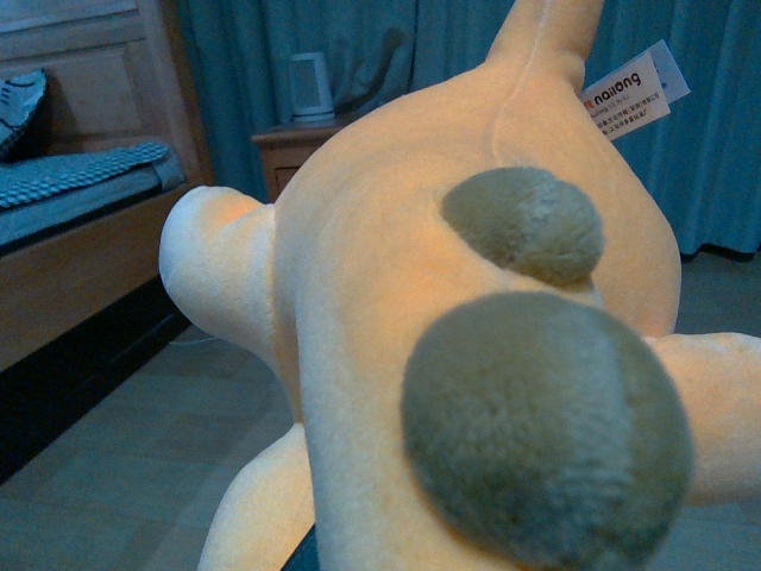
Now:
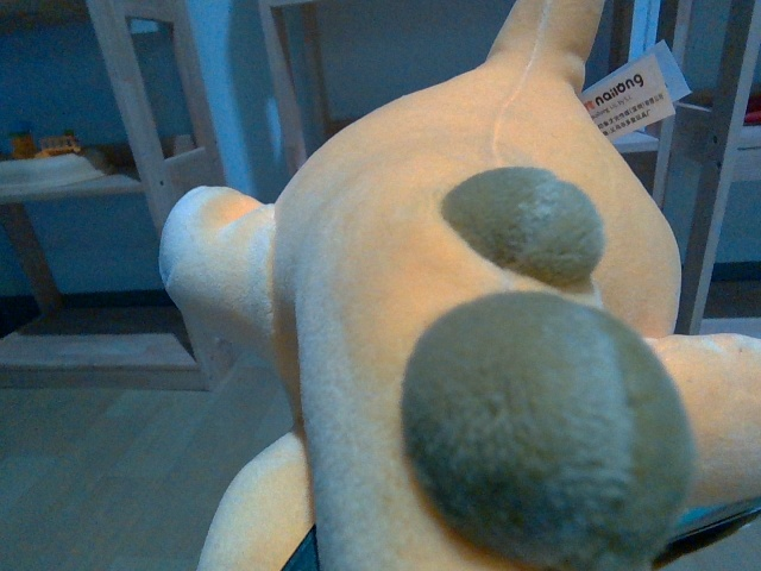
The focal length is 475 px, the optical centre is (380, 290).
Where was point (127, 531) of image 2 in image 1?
[127, 531]
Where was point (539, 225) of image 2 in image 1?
moved
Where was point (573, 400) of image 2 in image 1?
on the gripper
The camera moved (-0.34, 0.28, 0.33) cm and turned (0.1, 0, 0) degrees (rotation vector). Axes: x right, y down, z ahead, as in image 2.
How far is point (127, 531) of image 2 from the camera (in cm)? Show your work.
Same point in image 1: (127, 531)
Lens distortion: small
Corrected for the turn = (127, 531) rotated by (-0.1, 0, 0) degrees = (127, 532)
Disparity in y = 532 - 531 = 1 px, too small to triangulate
Depth by eye ≈ 75.3 cm
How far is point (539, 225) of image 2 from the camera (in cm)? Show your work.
Same point in image 1: it moved, so can't triangulate
Depth by eye ≈ 6.6 cm
